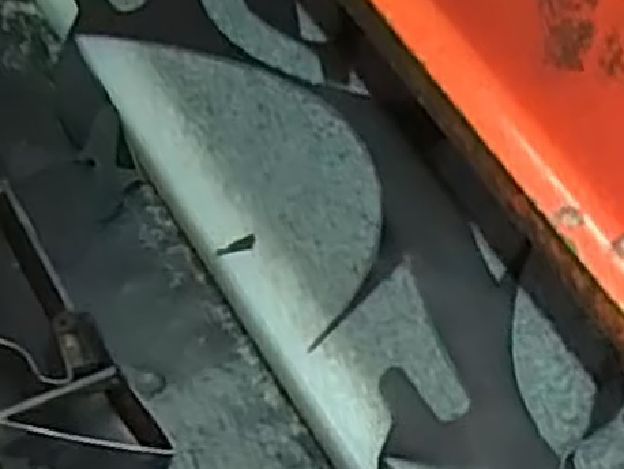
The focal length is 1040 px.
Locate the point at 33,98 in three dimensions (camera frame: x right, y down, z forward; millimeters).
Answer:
(-161, -77, 605)

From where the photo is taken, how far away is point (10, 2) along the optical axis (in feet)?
2.07

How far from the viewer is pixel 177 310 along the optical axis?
0.55 m

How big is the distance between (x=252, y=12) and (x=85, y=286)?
18.7cm

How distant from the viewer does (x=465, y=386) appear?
51.2 centimetres

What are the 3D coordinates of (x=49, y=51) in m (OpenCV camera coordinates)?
(-0.153, -0.106, 0.616)

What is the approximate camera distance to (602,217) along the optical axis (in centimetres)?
48.8

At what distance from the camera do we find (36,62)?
2.028 ft

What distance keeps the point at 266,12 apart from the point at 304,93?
6.0 cm

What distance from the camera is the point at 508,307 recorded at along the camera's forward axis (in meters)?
0.53

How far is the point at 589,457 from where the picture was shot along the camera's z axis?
0.49 metres

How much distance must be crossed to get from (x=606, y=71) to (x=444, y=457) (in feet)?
0.62

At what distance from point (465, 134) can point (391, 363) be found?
0.395 ft

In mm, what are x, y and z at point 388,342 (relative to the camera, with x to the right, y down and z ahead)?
(38, 54, 519)

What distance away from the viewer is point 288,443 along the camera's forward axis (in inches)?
20.56

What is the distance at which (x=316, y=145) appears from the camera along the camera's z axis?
0.57 m
